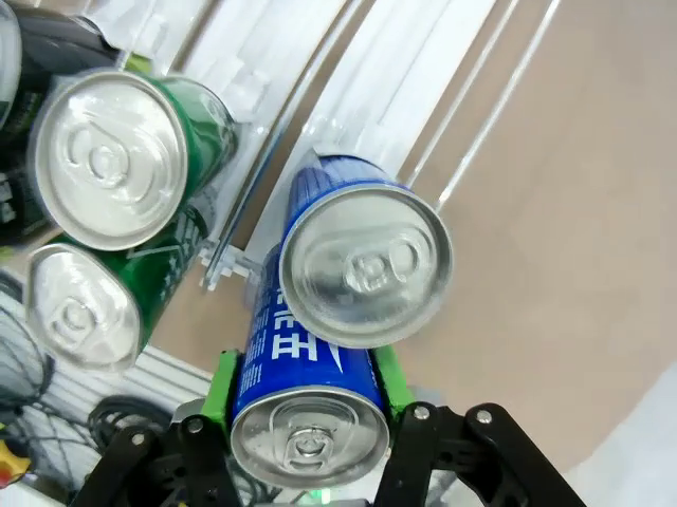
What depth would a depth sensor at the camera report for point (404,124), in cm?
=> about 22.3 centimetres
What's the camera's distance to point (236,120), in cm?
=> about 19.7 centimetres
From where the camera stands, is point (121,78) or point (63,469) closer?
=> point (121,78)
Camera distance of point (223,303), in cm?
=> about 26.7 centimetres
